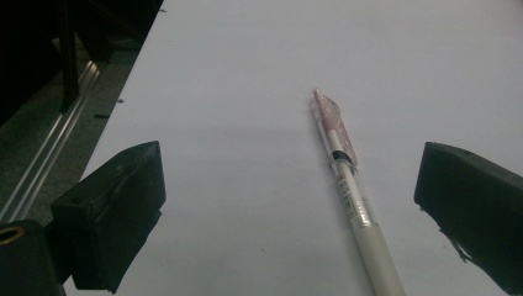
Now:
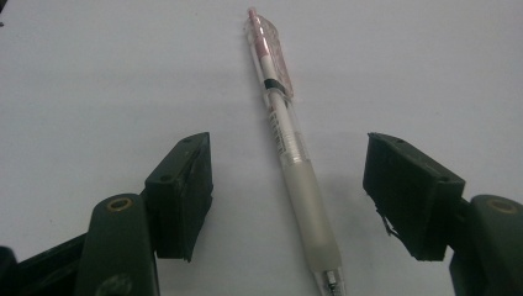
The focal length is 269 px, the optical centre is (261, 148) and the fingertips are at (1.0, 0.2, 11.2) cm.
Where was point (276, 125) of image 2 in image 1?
[347, 191]
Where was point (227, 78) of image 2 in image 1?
[298, 147]
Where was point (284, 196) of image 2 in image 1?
[356, 255]
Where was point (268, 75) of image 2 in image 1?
[335, 147]
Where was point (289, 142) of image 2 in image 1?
[359, 207]
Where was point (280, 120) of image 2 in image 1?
[350, 187]
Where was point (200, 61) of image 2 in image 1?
[274, 132]
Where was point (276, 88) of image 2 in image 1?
[343, 158]
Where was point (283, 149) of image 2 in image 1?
[353, 213]
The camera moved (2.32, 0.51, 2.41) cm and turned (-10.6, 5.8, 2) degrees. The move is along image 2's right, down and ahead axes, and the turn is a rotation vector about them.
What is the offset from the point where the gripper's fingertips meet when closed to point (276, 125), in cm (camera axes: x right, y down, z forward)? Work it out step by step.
Same point in image 1: (347, 191)
Lens distortion: small
Without the rotation = (347, 191) rotated by (10.6, -5.8, -2) degrees = (318, 138)
Shift in x = 318 - 276 = 42 px
Pixels from centre = 318 - 261 = 57 px
Depth = (focal length * move right - pixels from centre * move ahead) / shift = (269 * 2.32 - 57 * 2.41) / 42 = (624.08 - 137.37) / 42 = 486.71 / 42 = 11.6 cm
Right of the camera = (x - centre x) * depth / focal length = (276 - 261) * 11.6 / 269 = 0.6 cm
Down from the camera = (y - centre y) * depth / focal length = (125 - 148) * 11.6 / 269 = -1.0 cm
Offset = (right, down, depth) - fingertips = (0.6, -1.0, 11.6) - (1.0, 0.2, 11.2) = (-0.4, -1.2, 0.4) cm
Between the fingers? maybe
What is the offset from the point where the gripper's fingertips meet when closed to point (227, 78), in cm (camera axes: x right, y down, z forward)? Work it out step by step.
Same point in image 1: (298, 147)
Lens distortion: small
Without the rotation = (298, 147) rotated by (10.6, -5.8, -2) degrees = (270, 96)
Shift in x = 270 - 227 = 43 px
Pixels from centre = 270 - 261 = 9 px
Depth = (focal length * move right - pixels from centre * move ahead) / shift = (269 * 2.32 - 9 * 2.41) / 43 = (624.08 - 21.69) / 43 = 602.39 / 43 = 14.0 cm
Right of the camera = (x - centre x) * depth / focal length = (227 - 261) * 14.0 / 269 = -1.8 cm
Down from the camera = (y - centre y) * depth / focal length = (78 - 148) * 14.0 / 269 = -3.6 cm
Offset = (right, down, depth) - fingertips = (-1.8, -3.6, 14.0) - (1.0, 0.2, 11.2) = (-2.8, -3.8, 2.8) cm
Between the fingers? no
